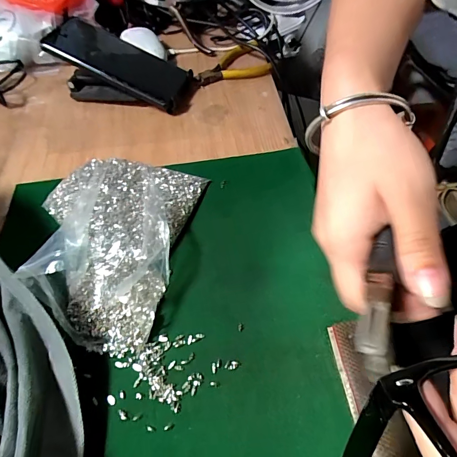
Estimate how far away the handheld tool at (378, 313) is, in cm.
15.2
